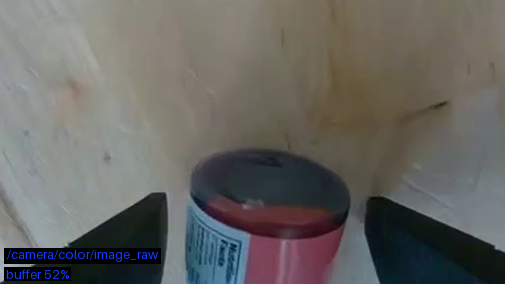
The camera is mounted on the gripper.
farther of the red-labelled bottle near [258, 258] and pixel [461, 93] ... Pixel [461, 93].
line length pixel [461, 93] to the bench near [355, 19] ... 0.031 metres.
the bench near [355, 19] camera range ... 0.097 metres.
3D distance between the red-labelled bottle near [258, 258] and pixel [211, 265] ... 0.011 metres.
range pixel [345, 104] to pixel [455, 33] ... 0.029 metres.
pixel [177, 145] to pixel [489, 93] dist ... 0.077 metres.
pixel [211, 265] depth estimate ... 0.086 metres.
